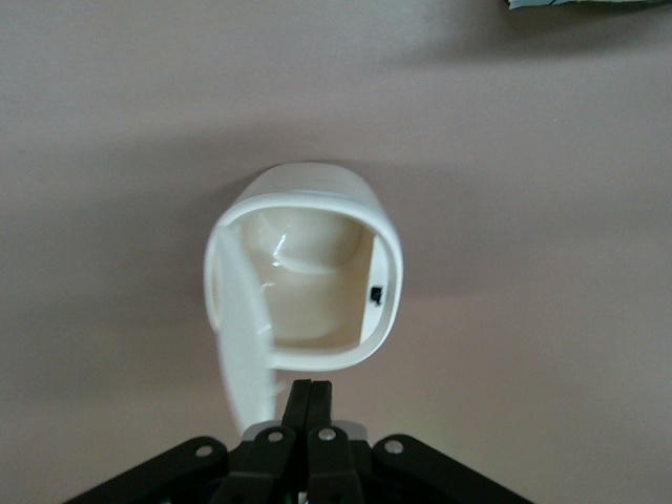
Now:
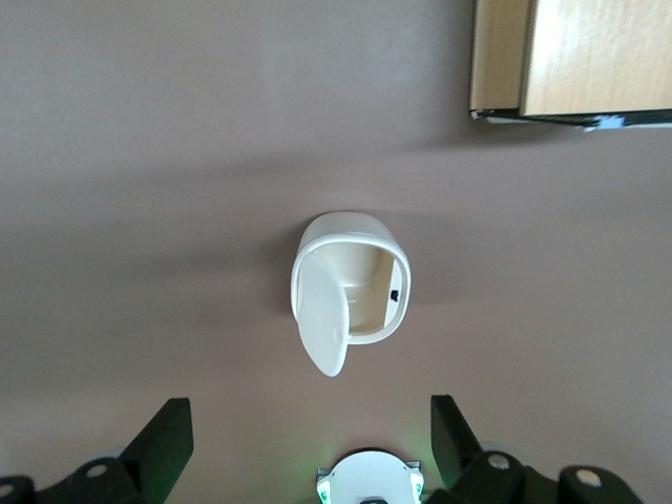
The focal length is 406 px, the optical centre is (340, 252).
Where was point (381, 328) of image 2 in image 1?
[356, 344]
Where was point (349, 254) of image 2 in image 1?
[315, 224]
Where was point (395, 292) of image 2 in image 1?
[377, 290]
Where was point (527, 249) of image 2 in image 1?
[577, 219]
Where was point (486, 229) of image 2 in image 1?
[519, 189]
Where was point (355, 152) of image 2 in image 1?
[321, 68]
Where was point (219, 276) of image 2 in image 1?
[133, 258]
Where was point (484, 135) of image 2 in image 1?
[523, 39]
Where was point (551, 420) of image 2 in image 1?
[591, 444]
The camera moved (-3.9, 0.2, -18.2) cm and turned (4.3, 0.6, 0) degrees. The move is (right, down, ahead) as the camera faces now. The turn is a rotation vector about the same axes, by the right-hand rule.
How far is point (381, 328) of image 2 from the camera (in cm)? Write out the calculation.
In image 1: (356, 344)
Lens distortion: small
With the camera's turn undone = (356, 344) rotated by (-4.3, -0.6, 0) degrees = (352, 377)
Parallax in y = 377 - 328 = 49 px
Pixels from centre = 377 - 252 = 125 px
Depth = (focal length * move down - pixels from centre * move ahead) / parallax = (406 * 0.2 - 125 * (-18.2)) / 49 = (81.2 - (-2275)) / 49 = 2356.2 / 49 = 48.1 cm
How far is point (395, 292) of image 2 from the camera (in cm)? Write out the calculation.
In image 1: (377, 290)
Lens distortion: small
With the camera's turn undone = (377, 290) rotated by (-4.3, -0.6, 0) degrees = (373, 321)
Parallax in y = 321 - 292 = 29 px
Pixels from centre = 321 - 252 = 69 px
Depth = (focal length * move down - pixels from centre * move ahead) / parallax = (406 * 0.2 - 69 * (-18.2)) / 29 = (81.2 - (-1255.8)) / 29 = 1337 / 29 = 46.1 cm
